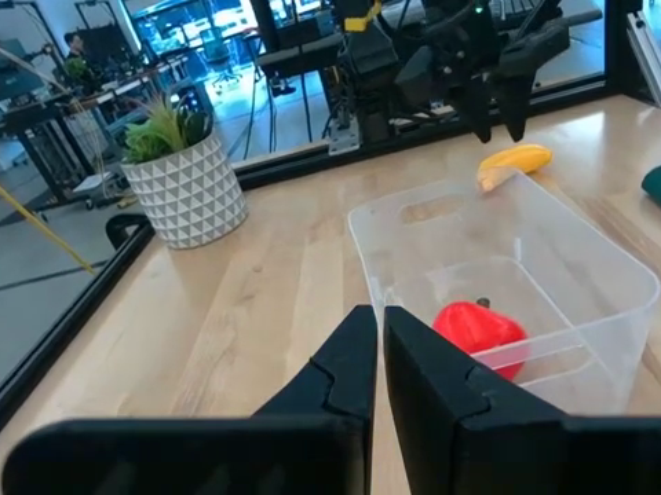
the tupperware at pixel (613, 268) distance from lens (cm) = 23.3
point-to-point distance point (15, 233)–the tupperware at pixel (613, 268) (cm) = 446.2
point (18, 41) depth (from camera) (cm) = 349.8
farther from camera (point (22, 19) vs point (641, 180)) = point (22, 19)
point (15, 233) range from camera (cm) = 373.4
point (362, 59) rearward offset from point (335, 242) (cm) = 13.1
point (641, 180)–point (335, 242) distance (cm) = 30.6
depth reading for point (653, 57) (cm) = 55.4
